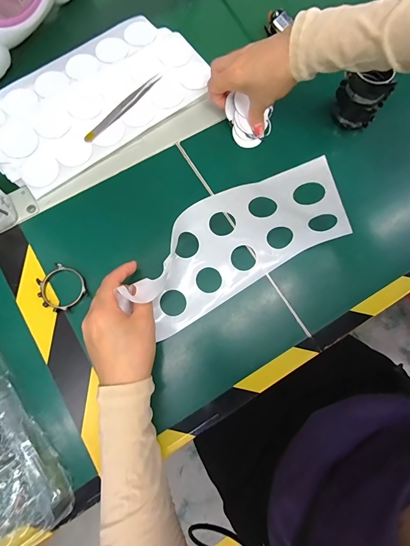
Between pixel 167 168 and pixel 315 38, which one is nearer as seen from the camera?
pixel 315 38

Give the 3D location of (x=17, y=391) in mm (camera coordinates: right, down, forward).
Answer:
(-184, 117, 306)

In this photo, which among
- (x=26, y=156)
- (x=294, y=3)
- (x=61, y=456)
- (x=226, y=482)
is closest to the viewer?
(x=61, y=456)

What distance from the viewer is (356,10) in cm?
25.1

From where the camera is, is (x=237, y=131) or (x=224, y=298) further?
(x=237, y=131)

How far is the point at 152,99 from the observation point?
1.297ft

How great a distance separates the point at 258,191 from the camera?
11.52 inches

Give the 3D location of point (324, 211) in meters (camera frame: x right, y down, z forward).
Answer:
(0.118, -0.061, 0.307)

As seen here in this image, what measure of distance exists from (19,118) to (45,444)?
1.229 feet

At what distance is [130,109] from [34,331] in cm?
28.9

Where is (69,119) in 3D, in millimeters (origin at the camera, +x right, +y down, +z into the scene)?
(-168, -190, 385)

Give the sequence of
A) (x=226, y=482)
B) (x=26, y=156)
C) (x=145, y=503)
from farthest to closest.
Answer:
(x=226, y=482) → (x=26, y=156) → (x=145, y=503)

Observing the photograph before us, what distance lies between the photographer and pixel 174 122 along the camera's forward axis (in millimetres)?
395

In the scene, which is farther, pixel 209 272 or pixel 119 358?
pixel 209 272

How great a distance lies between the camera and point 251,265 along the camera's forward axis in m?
0.35

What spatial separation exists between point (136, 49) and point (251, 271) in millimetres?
342

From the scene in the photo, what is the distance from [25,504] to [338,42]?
48.3cm

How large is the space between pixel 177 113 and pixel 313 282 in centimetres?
45.7

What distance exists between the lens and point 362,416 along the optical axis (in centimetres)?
38.9

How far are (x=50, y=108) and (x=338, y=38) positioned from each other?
13.06 inches

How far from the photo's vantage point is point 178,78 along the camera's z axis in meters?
0.41

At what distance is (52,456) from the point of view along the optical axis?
0.952ft

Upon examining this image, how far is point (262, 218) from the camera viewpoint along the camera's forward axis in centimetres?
32.5
